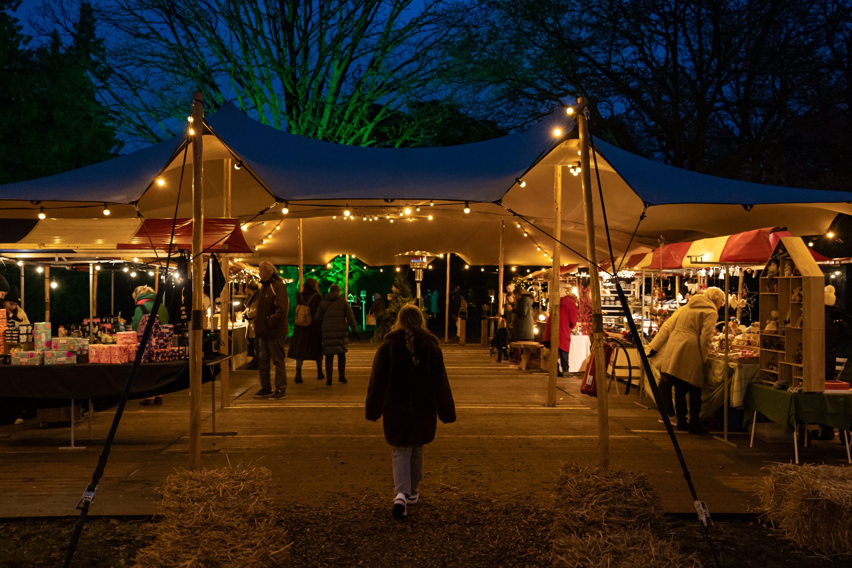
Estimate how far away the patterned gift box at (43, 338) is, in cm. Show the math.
Edge pixels: (42, 322), (42, 351)
Actual span ≈ 26.6 cm
Apparent span = 351 - 322 = 29 px
Focal length ≈ 660 px
Distance = focal length · actual span / apparent span = 660 · 26.6 / 29 = 605.4 cm
